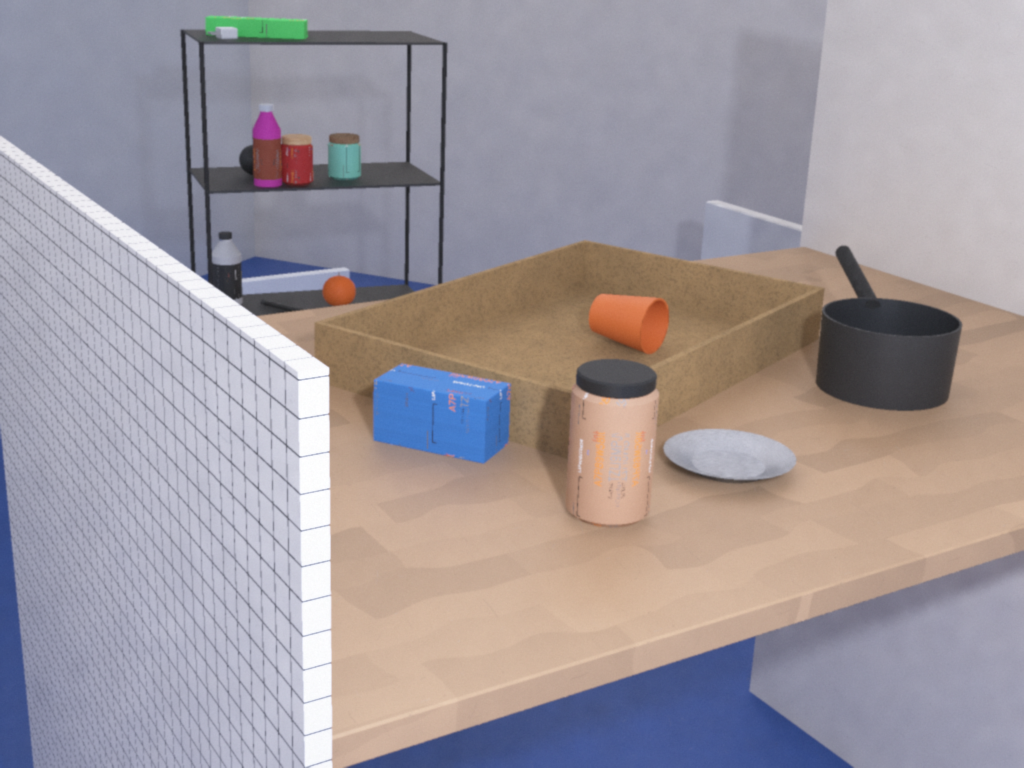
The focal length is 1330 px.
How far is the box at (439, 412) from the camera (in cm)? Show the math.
Real size ~ 14.7 cm
Edges: (374, 401), (508, 425)
Size in the image = sqrt((508 - 374)**2 + (425 - 401)**2) = 136 px
Distance from the camera = focal length * real size / size in the image = 1330 * 14.7 / 136 = 143.8 cm
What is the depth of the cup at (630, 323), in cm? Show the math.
Real size ~ 10.7 cm
Edges: (589, 321), (667, 326)
Size in the image = sqrt((667 - 589)**2 + (326 - 321)**2) = 78 px
Distance from the camera = focal length * real size / size in the image = 1330 * 10.7 / 78 = 182.4 cm
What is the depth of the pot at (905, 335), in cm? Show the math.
Real size ~ 16.6 cm
Edges: (821, 319), (958, 345)
Size in the image = sqrt((958 - 821)**2 + (345 - 319)**2) = 139 px
Distance from the camera = focal length * real size / size in the image = 1330 * 16.6 / 139 = 158.8 cm
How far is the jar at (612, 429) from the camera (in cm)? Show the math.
Real size ~ 15.9 cm
Edges: (605, 526), (618, 359)
Size in the image = sqrt((618 - 605)**2 + (526 - 359)**2) = 168 px
Distance from the camera = focal length * real size / size in the image = 1330 * 15.9 / 168 = 125.9 cm
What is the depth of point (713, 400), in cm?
162.4
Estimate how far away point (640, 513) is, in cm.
127.8
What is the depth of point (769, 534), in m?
1.27
